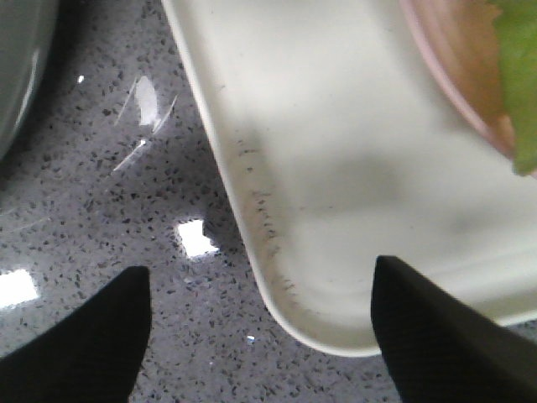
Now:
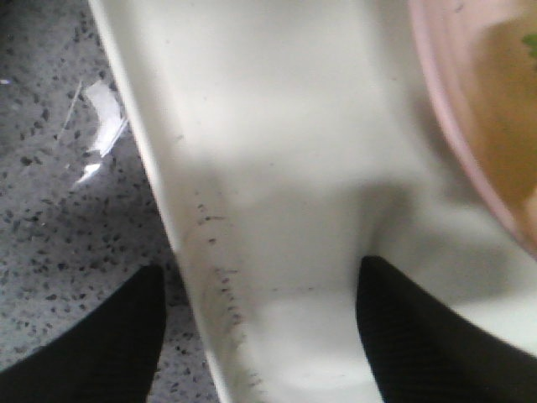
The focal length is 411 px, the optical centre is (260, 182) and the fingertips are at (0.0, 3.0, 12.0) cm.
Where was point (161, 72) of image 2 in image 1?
[208, 35]
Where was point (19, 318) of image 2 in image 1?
[101, 239]
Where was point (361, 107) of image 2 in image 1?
[365, 55]
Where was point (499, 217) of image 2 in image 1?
[478, 130]
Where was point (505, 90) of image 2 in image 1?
[480, 32]
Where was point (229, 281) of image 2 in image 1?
[264, 202]
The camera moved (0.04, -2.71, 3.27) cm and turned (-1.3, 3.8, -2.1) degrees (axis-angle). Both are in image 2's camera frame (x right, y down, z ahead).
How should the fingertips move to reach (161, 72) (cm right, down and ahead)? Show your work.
Same point in image 1: (208, 35)
Lens distortion: small
Corrected for the turn = (208, 35) rotated by (1.3, -3.8, 2.1) degrees = (185, 20)
Disparity in y = 20 − 72 = -52 px
Pixels from centre = 20 − 182 = -162 px
Depth = (focal length × move down − pixels from centre × move ahead) / disparity = (411 × (-2.71) − (-162) × 3.27) / (-52) = (-1113.81 − (-529.74)) / (-52) = -584.07 / (-52) = 11.2 cm
Right of the camera = (x − centre x) × depth / focal length = (161 − 260) × 11.2 / 411 = -2.7 cm
Down from the camera = (y − centre y) × depth / focal length = (72 − 182) × 11.2 / 411 = -3.0 cm
Offset = (right, down, depth) − fingertips = (-2.7, -3.0, 11.2) − (0.0, 3.0, 12.0) = (-2.7, -6.0, -0.8) cm
Would the fingertips close on that exact spot? no
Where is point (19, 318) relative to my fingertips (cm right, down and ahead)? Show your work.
Same point in image 1: (101, 239)
Lens distortion: small
Corrected for the turn = (101, 239) rotated by (1.3, -3.8, 2.1) degrees = (67, 225)
Disparity in y = 225 − 318 = -93 px
Pixels from centre = 225 − 182 = 43 px
Depth = (focal length × move down − pixels from centre × move ahead) / disparity = (411 × (-2.71) − 43 × 3.27) / (-93) = (-1113.81 − 140.61) / (-93) = -1254.42 / (-93) = 13.5 cm
Right of the camera = (x − centre x) × depth / focal length = (19 − 260) × 13.5 / 411 = -7.9 cm
Down from the camera = (y − centre y) × depth / focal length = (318 − 182) × 13.5 / 411 = 4.5 cm
Offset = (right, down, depth) − fingertips = (-7.9, 4.5, 13.5) − (0.0, 3.0, 12.0) = (-7.9, 1.5, 1.5) cm
Would the fingertips close on that exact spot? no
